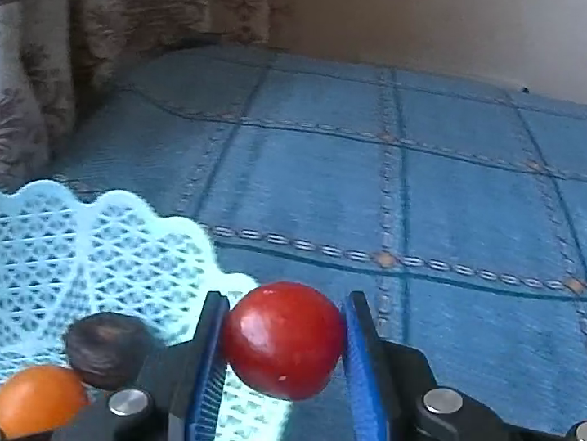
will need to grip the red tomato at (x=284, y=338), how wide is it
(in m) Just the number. 0.026
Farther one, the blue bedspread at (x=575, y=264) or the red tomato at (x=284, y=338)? blue bedspread
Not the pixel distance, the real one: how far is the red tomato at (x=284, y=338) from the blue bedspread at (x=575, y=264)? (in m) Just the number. 0.266
